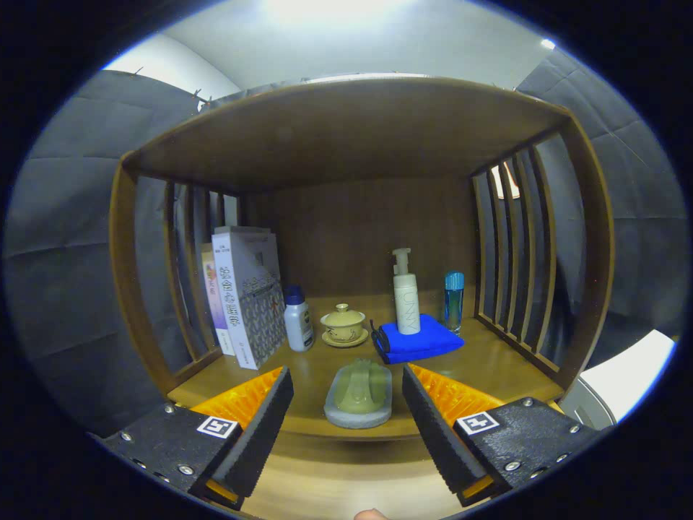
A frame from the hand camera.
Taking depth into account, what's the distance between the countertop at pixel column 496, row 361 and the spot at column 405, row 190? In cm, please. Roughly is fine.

41

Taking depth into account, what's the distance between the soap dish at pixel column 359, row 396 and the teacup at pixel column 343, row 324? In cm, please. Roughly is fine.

18

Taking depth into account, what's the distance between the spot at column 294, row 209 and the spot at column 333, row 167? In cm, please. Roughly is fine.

15

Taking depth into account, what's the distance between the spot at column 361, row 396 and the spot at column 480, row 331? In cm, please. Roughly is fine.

31

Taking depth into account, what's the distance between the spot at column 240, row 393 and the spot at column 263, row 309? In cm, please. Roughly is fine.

30

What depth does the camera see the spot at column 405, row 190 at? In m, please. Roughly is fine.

0.48

